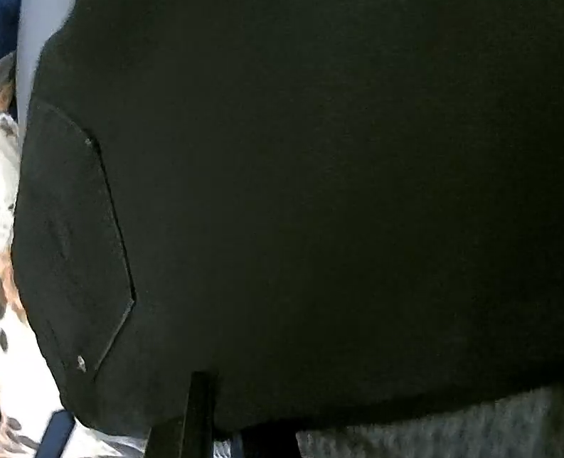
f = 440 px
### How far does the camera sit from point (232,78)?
10.1 centimeters

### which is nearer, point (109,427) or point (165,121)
point (165,121)

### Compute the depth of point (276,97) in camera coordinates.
9.3 centimeters

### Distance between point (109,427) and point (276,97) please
20.1 centimeters

